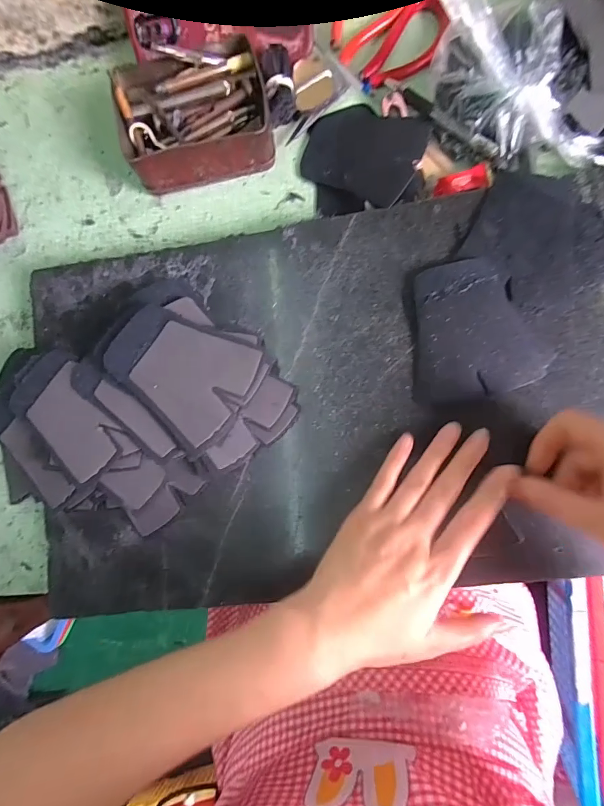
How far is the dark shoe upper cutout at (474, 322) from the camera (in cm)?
29.1
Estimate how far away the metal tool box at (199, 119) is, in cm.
33.7
